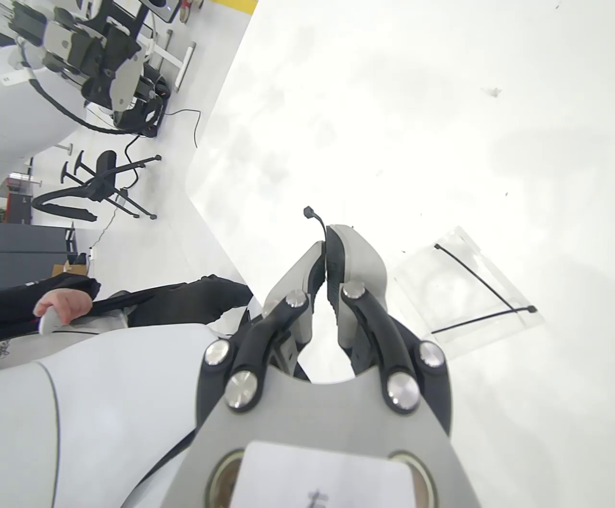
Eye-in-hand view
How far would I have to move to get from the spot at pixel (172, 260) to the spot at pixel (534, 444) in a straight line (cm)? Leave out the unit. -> 238.6
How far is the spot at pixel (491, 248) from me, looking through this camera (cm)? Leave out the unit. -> 21.1
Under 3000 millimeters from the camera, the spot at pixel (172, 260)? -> Yes
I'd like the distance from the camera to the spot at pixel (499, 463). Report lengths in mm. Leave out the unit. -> 192
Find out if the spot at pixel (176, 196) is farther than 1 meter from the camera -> Yes
